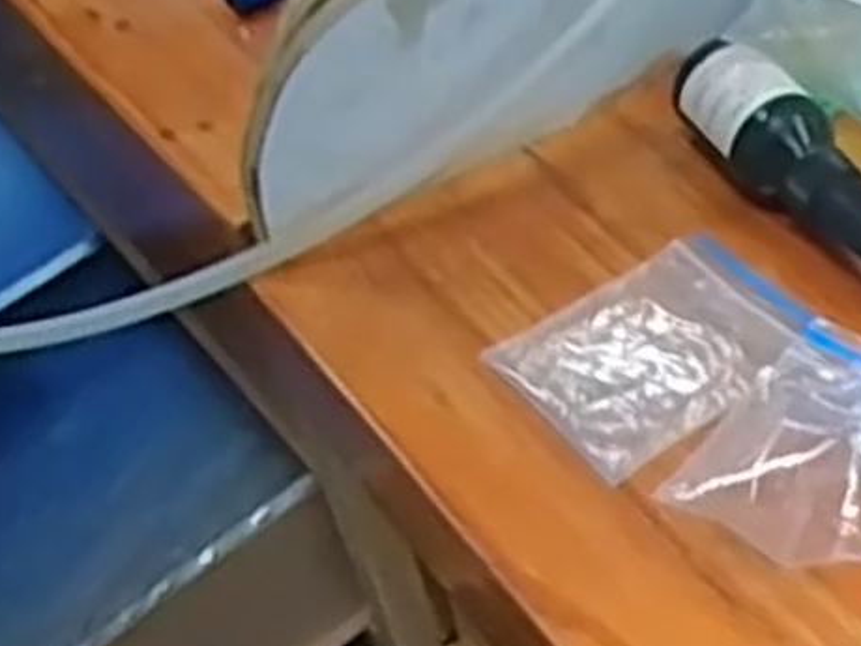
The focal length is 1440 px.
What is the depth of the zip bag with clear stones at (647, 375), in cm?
33.0
